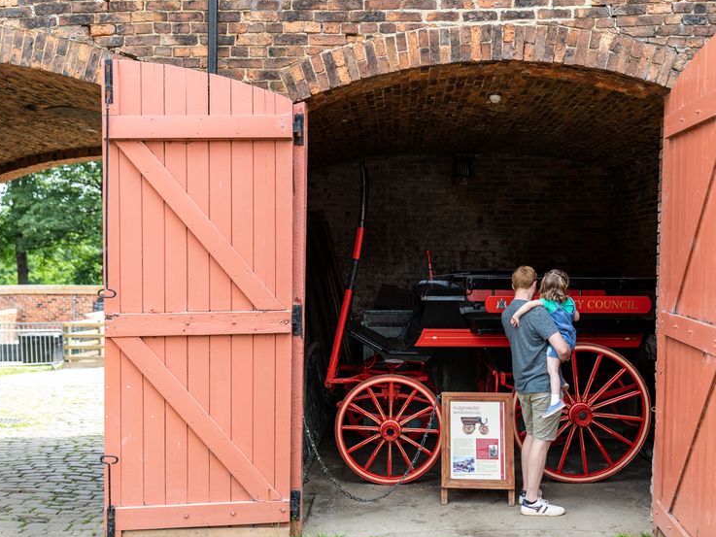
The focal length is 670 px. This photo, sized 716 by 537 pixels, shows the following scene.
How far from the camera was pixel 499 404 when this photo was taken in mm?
5063

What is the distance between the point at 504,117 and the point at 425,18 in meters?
2.62

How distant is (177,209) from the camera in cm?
419

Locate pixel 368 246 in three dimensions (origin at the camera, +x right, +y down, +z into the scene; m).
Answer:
(0.14, -0.30, 9.00)

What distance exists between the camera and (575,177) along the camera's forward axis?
8698mm

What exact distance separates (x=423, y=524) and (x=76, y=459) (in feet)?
13.5

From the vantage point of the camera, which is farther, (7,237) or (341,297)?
(7,237)

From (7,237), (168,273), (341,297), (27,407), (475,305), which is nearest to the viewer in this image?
(168,273)

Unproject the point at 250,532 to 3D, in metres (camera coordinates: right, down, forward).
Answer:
(-0.69, 1.69, 4.29)

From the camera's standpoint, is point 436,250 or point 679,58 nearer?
point 679,58

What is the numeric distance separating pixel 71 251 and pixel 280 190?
2637 cm

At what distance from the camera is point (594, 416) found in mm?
5383

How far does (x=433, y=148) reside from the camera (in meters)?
8.47

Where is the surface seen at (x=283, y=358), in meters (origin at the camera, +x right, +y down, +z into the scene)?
(-0.47, 0.57, 4.25)

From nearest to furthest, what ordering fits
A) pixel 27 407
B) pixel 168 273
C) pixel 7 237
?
pixel 168 273 → pixel 27 407 → pixel 7 237

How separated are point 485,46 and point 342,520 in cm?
337

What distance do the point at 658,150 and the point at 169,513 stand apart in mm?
6077

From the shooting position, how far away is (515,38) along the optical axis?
438 centimetres

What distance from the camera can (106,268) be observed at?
164 inches

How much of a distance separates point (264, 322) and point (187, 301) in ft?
1.62

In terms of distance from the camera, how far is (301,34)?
14.9 ft

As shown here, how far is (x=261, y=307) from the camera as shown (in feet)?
13.9

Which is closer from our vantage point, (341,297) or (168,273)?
(168,273)
